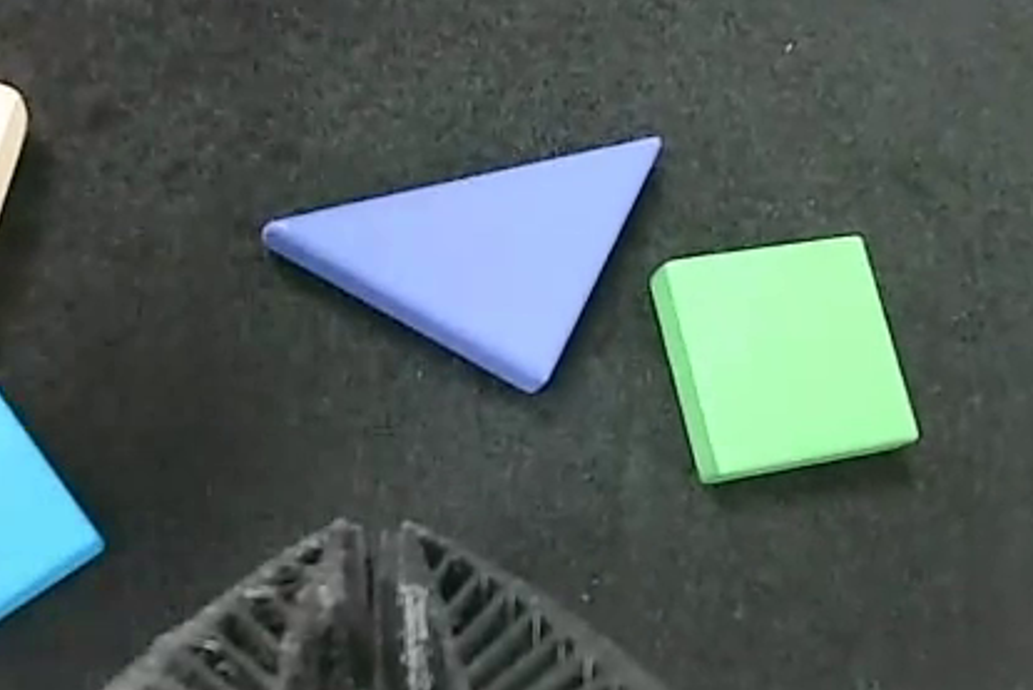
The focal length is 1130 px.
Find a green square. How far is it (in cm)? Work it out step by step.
Position in the image: (782, 359)
Endpoints: (755, 246), (810, 466)
Span in pixels = sqrt((810 - 755)^2 + (466 - 246)^2) = 227 px
Real span: about 3.6 cm
Depth = focal length * real span / span in pixels = 1130 * 3.6 / 227 = 17.9 cm
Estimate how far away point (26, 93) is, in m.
0.173
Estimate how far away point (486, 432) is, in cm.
17.4
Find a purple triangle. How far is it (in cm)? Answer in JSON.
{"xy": [486, 252], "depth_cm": 17.3}
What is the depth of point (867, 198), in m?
0.200
